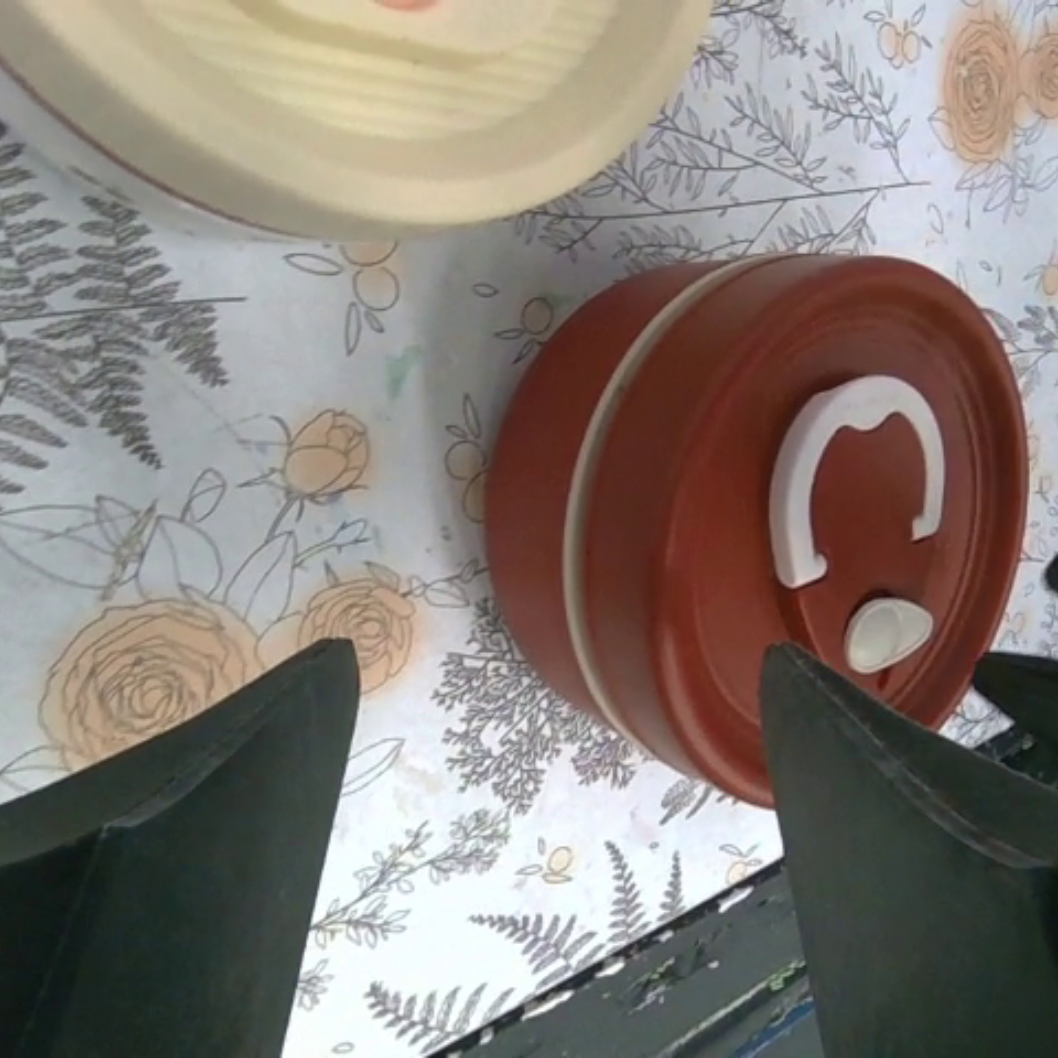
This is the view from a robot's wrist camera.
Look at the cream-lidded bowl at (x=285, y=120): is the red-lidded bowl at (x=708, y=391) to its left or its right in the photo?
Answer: right
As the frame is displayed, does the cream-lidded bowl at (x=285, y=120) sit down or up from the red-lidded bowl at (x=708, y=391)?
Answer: up
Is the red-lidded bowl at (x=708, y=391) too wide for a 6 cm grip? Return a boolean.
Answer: true
